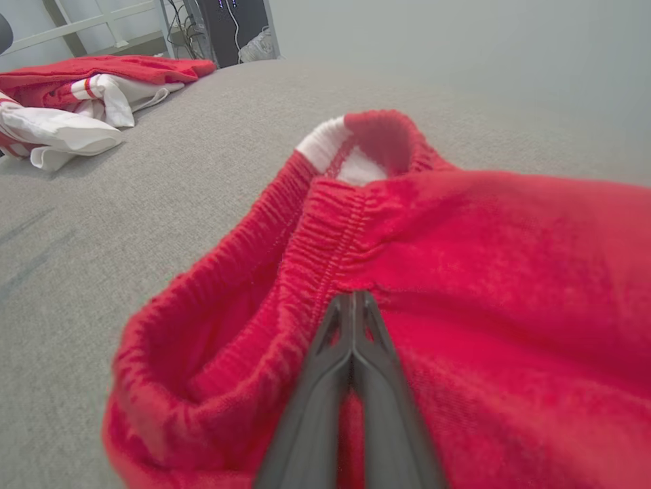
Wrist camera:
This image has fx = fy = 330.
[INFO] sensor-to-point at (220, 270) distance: 10.6 centimeters.
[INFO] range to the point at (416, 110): 25.8 centimeters.
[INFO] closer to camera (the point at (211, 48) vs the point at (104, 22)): The point at (211, 48).
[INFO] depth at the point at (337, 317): 8.8 centimeters.
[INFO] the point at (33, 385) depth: 13.2 centimeters.
